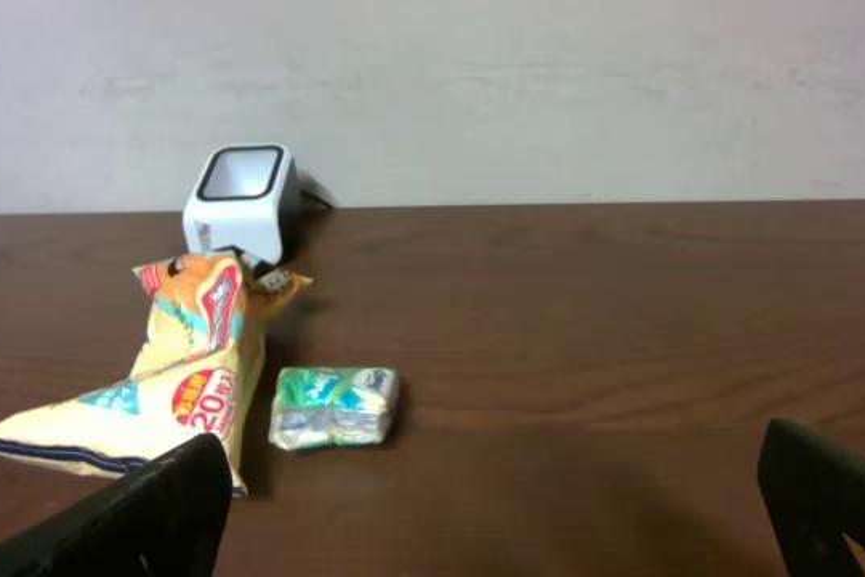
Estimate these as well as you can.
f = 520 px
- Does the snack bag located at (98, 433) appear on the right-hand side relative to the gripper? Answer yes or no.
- No.
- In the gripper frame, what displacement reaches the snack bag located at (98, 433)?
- Left by 7.6 inches / down by 4.1 inches / forward by 5.2 inches.
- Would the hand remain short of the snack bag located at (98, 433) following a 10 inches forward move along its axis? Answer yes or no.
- No.
